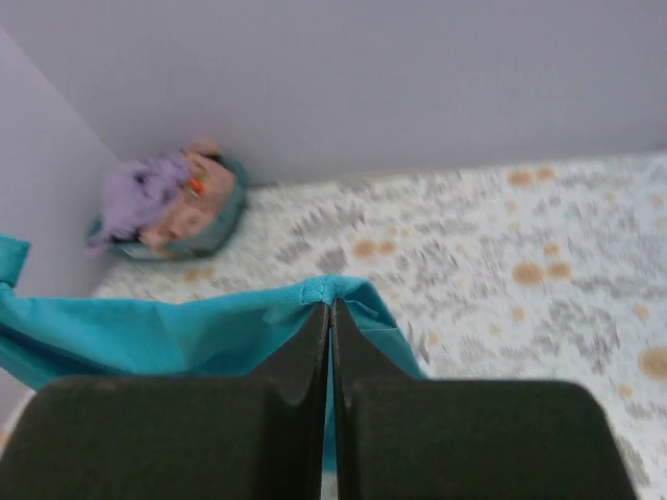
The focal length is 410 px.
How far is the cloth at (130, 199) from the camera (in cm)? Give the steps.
Physical size ≈ 25.3 cm
Edges: (92, 255), (162, 155)
Size in the image = √((162 − 92)² + (255 − 155)²) = 122 px
Distance = focal length × physical size ÷ size in the image = 410 × 25.3 ÷ 122 = 85.0 cm
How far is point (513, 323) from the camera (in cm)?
53.7
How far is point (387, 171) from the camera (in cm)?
82.4
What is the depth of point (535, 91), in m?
0.62
